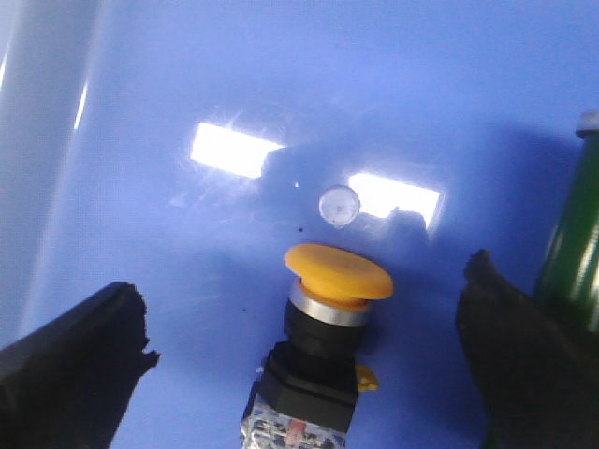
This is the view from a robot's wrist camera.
1. The point at x=348, y=410 is how far from the camera in cm?
15.2
2. depth of the point at x=248, y=391
In cm, please.
18.5
3. what depth is the point at x=61, y=305 at
In cm, please.
18.5
4. Which one's nearer, the point at x=537, y=49 or the point at x=124, y=407?
point at x=124, y=407
5. Find the distance between the point at x=7, y=220 and the camera. In cm, please.
16.5
